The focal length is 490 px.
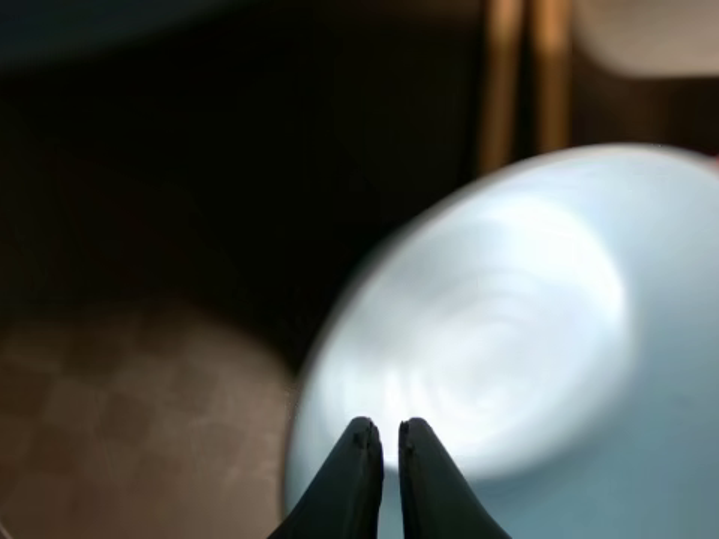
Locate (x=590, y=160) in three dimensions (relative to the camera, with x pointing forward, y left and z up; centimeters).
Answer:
(12.5, -6.1, 2.9)

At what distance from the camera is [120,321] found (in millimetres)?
118

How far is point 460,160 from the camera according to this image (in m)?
0.127

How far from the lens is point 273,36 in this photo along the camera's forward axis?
11.1 centimetres

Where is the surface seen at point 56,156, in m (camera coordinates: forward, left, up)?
(0.107, 0.065, 0.024)

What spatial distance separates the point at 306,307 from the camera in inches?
4.98

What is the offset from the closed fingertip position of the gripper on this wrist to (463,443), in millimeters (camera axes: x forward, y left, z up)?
(44, -26, -16)

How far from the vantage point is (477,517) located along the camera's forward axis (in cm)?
5.7

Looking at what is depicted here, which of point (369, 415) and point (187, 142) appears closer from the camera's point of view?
point (187, 142)

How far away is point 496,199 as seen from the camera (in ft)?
0.416

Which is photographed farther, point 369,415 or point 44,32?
point 369,415

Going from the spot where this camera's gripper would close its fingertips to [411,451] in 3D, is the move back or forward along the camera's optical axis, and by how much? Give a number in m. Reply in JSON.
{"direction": "back", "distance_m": 0.019}

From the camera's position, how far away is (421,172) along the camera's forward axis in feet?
0.410

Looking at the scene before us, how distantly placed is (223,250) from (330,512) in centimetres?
7.3

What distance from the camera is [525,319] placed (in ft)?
0.443

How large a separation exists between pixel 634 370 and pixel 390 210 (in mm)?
90

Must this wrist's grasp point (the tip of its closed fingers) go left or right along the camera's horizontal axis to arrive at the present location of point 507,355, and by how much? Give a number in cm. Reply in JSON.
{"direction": "right", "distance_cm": 3.8}

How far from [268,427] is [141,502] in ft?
0.123

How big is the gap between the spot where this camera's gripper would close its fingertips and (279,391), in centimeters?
4.3

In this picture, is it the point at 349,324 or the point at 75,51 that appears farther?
the point at 349,324

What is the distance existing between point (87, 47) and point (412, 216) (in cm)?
8.1

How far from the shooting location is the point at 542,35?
0.402ft

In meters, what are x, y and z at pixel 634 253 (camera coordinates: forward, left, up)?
(0.134, -0.078, 0.004)

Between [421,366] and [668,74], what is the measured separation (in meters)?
0.110
